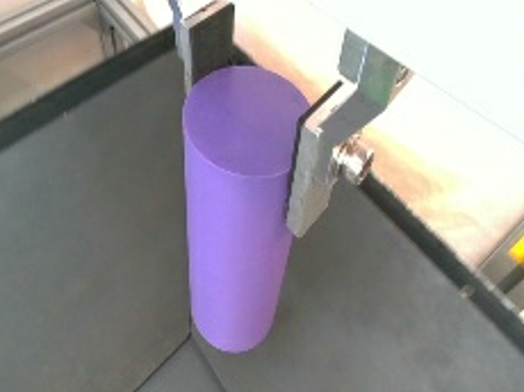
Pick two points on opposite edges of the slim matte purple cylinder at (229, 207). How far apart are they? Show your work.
Real size ~ 4.0 cm
Edge pixels: (188, 203), (283, 214)
Apparent size = sqrt((283 - 188)**2 + (214 - 203)**2) = 96 px
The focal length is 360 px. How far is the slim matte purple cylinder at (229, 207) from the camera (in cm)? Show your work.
Depth = focal length * real size / apparent size = 360 * 4.0 / 96 = 15.0 cm
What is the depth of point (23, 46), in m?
0.68
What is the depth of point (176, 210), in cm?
37.0
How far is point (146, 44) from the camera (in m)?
0.39
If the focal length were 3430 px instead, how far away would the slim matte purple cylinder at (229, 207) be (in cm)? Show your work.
Depth = focal length * real size / apparent size = 3430 * 4.0 / 96 = 142.9 cm
